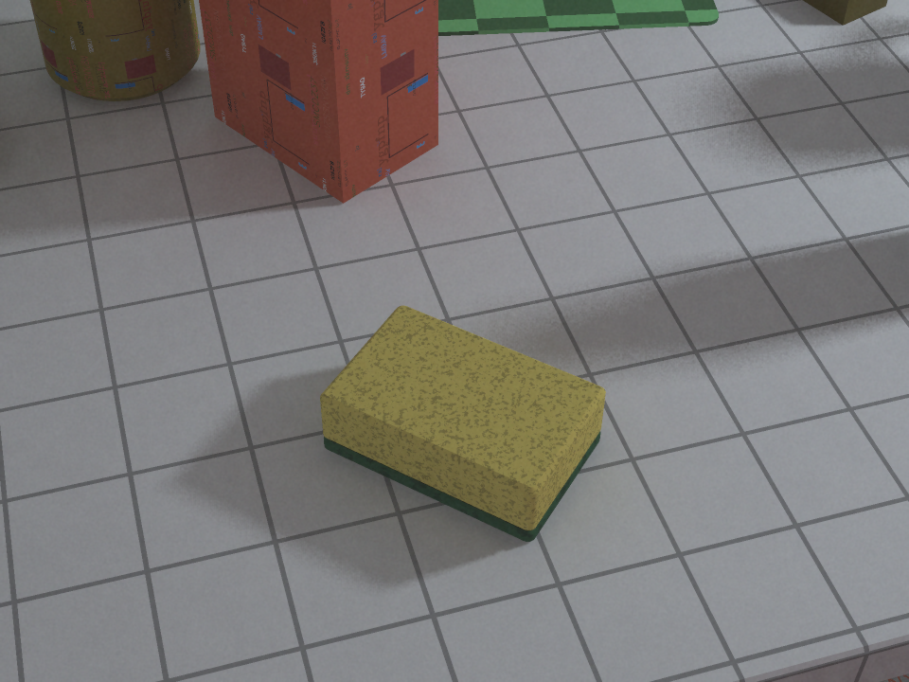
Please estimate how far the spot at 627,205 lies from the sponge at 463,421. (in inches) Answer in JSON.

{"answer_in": 7.2}

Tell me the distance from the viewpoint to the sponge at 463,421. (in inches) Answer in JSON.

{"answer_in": 20.7}

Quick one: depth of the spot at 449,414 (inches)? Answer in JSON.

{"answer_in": 20.8}

